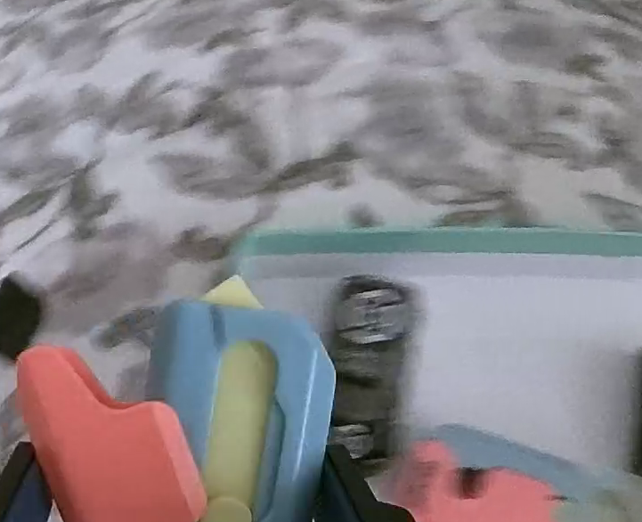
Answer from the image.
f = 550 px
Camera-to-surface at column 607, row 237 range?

8 inches

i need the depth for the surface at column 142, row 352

9 inches

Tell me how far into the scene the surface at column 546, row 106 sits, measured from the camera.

11 inches

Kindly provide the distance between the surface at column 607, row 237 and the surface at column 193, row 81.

9 inches

